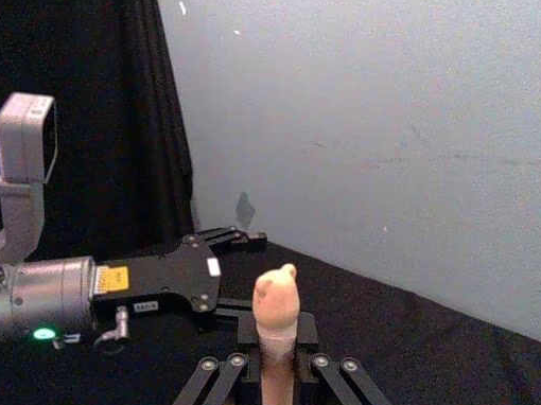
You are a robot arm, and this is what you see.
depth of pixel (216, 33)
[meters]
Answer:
About 0.745 m.
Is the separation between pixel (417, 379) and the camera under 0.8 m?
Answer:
Yes.
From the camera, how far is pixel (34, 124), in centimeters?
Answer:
About 21.9 cm.
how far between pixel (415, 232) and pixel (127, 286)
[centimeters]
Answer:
About 35.0 cm.
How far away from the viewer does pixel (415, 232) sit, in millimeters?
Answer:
About 516 mm.
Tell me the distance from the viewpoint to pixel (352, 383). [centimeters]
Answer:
About 12.7 cm.
